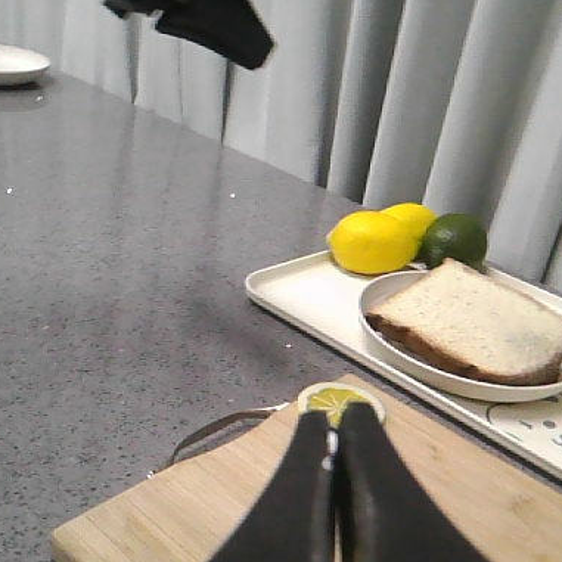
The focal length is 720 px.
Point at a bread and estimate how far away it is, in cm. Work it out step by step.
Location: (474, 328)
Opposite edges: (403, 290), (559, 371)
Size in the image = sqrt((559 - 403)**2 + (371 - 290)**2) = 176 px
True size ~ 13.8 cm
Depth = focal length * true size / size in the image = 720 * 13.8 / 176 = 56.5 cm
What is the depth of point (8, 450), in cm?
42.1
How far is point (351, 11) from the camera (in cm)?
95.7
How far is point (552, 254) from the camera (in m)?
0.815
